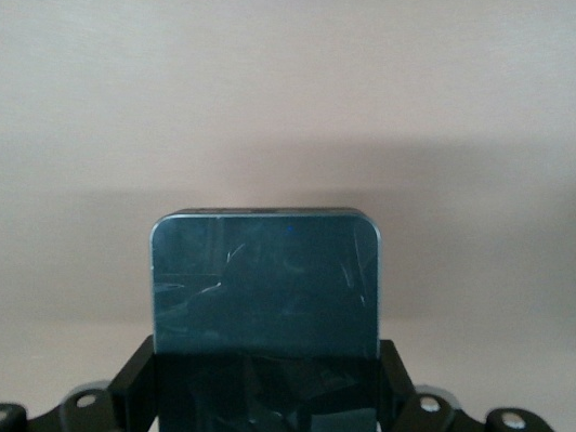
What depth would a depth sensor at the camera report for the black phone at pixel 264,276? I'd estimate 13.9 centimeters.
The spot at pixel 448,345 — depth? It's about 29.5 centimeters away.
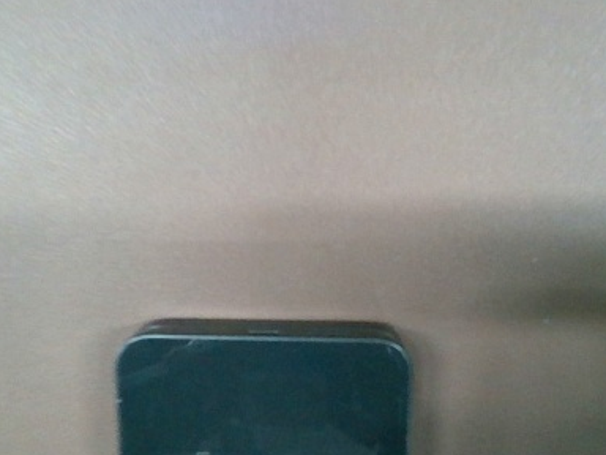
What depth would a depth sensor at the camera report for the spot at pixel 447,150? I'd estimate 15.4 centimeters.
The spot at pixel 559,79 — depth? It's about 15.2 centimeters away.
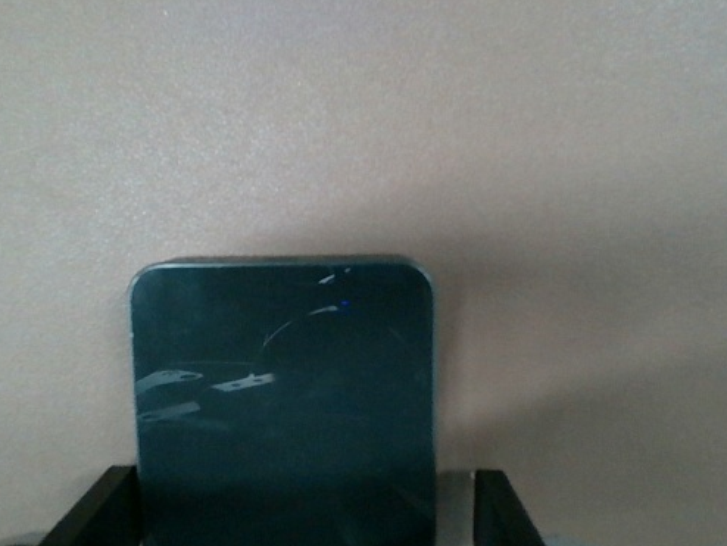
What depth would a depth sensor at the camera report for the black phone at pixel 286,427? I'd estimate 13.8 centimeters.
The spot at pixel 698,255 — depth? It's about 14.9 centimeters away.
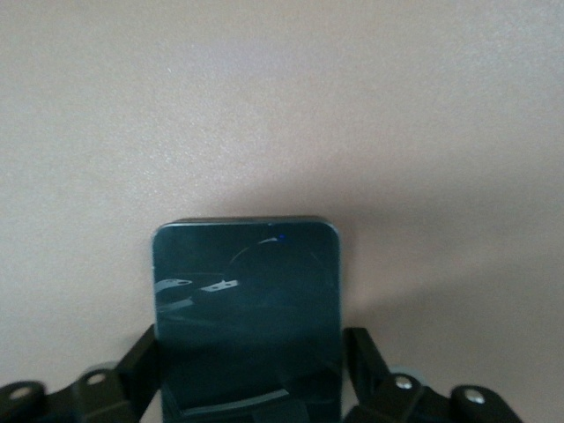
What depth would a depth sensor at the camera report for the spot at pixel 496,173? I'd estimate 14.2 centimeters.
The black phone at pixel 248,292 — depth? It's about 12.8 centimeters away.
